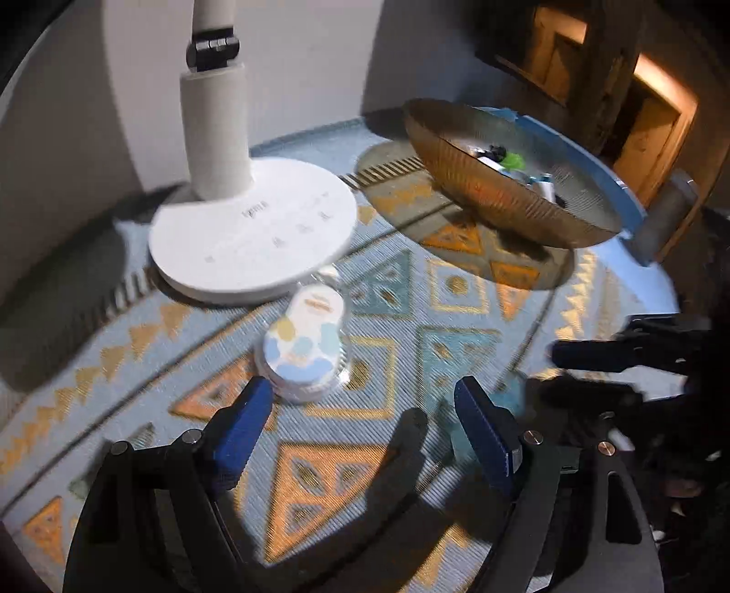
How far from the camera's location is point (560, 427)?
13.3 centimetres

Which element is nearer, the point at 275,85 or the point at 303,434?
the point at 303,434

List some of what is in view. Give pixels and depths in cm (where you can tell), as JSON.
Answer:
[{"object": "patterned counter", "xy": [410, 319], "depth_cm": 16.6}, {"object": "clear-wrapped packet", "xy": [303, 348]}, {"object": "ribbed amber bowl", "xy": [510, 191], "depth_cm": 16.2}]

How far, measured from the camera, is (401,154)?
1.001ft

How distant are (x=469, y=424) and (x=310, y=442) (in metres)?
0.07

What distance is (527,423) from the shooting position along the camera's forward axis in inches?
5.28

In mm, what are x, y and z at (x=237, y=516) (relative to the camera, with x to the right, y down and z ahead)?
(-55, 94, 89)

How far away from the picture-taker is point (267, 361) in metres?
0.12

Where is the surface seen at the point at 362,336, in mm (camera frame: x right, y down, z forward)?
(1, 18, 155)

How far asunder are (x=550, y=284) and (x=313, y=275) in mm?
203

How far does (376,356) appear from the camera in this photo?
0.487ft

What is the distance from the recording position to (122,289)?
0.14 meters

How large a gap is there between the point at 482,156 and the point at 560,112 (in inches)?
45.58

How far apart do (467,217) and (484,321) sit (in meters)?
0.12

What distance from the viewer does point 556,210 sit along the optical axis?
5.96 inches

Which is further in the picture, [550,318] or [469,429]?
[550,318]

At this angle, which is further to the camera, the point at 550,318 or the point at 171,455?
the point at 550,318

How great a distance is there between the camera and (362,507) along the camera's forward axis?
4.01 inches
